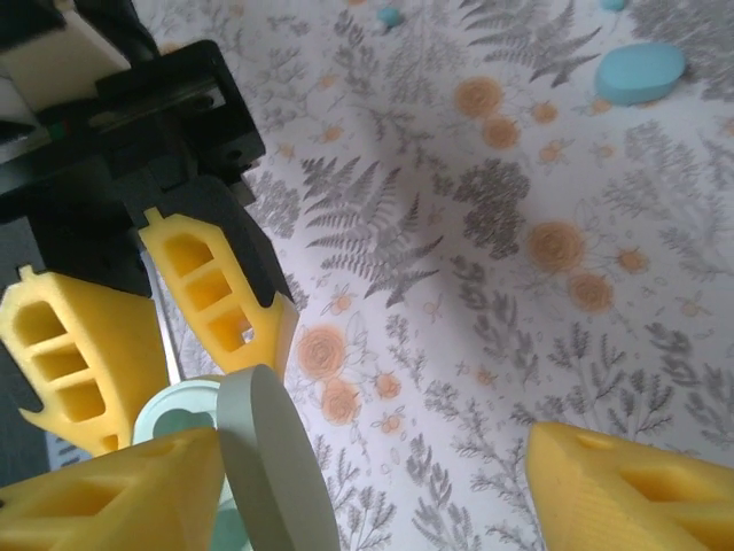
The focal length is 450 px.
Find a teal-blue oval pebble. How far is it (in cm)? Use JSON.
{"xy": [638, 74], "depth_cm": 33.5}
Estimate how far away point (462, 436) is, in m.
0.31
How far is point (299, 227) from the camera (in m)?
0.38
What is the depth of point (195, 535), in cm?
8.0
